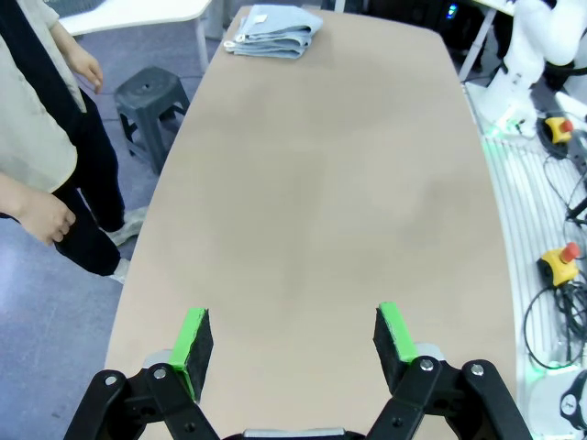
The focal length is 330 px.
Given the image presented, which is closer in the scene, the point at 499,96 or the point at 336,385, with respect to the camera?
the point at 336,385

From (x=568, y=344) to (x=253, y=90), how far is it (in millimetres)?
882

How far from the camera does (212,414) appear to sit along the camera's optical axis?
1.189ft

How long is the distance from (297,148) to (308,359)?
0.34m

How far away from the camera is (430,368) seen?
93mm

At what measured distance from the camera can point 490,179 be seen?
55.7 centimetres

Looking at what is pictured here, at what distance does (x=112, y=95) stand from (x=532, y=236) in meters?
2.32

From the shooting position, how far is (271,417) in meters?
0.36

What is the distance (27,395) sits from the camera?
102.5 centimetres

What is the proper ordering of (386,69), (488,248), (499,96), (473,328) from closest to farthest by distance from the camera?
(473,328) → (488,248) → (386,69) → (499,96)

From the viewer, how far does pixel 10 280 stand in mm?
1257

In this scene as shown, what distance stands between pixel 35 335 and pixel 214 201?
1371mm

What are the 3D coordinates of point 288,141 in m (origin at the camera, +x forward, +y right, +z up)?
(0.566, -0.006, 0.149)

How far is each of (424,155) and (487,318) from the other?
0.31 meters

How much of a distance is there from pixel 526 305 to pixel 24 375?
189.1 centimetres

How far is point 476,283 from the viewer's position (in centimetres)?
45.9

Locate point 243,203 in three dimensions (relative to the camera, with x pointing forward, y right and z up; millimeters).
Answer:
(506, -74, 37)

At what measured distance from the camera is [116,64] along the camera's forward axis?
204.0cm

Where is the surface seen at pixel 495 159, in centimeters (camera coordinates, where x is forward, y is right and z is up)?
(76.1, 54.5, 18.0)

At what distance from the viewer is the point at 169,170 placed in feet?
1.74

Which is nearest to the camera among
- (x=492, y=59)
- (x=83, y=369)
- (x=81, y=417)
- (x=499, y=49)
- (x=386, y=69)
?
(x=81, y=417)

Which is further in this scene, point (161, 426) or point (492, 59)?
point (492, 59)

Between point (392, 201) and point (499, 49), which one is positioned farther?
point (499, 49)
